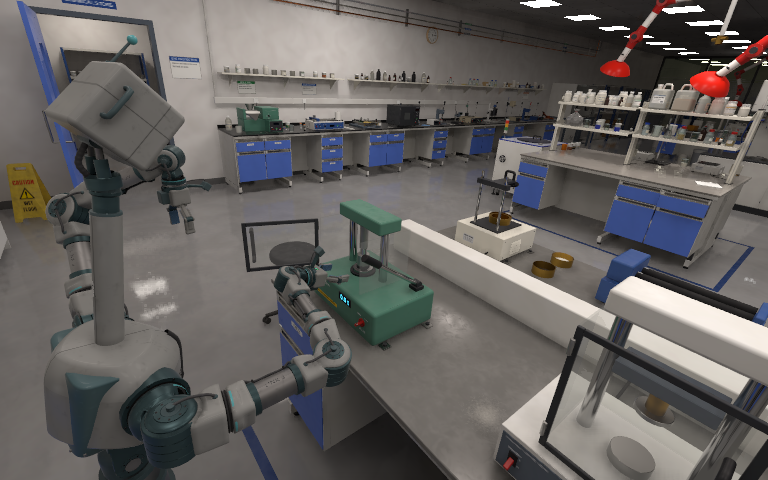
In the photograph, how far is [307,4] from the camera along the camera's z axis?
18.335 ft

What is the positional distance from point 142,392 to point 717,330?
1.023 m

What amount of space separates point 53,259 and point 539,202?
530.0cm

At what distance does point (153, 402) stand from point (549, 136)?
11033 millimetres

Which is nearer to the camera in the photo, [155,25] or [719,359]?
[719,359]

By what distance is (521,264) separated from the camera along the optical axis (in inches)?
71.83

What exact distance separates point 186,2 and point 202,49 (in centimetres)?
54.4

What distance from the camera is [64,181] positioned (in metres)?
4.551

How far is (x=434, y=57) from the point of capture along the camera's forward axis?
7482mm

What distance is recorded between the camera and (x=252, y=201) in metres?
5.036

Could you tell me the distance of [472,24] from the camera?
7.803 meters

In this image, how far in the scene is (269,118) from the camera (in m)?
5.314

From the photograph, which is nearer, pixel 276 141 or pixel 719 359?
pixel 719 359

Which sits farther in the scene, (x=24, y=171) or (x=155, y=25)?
(x=155, y=25)

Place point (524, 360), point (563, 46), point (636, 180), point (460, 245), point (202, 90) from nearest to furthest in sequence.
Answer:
point (524, 360) → point (460, 245) → point (636, 180) → point (202, 90) → point (563, 46)

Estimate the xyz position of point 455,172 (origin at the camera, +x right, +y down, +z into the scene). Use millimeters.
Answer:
(1450, -1369, 7308)

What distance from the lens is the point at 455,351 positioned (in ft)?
3.969

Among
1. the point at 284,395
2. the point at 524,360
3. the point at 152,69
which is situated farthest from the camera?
the point at 152,69

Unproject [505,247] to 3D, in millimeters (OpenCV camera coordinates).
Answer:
(609, 38, 1806)

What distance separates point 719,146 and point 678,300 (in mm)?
4285

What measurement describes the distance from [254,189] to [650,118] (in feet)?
54.989

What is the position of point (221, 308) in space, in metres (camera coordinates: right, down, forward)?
(-1.243, 0.524, 2.757)

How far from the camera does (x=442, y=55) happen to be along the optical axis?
759.4 centimetres
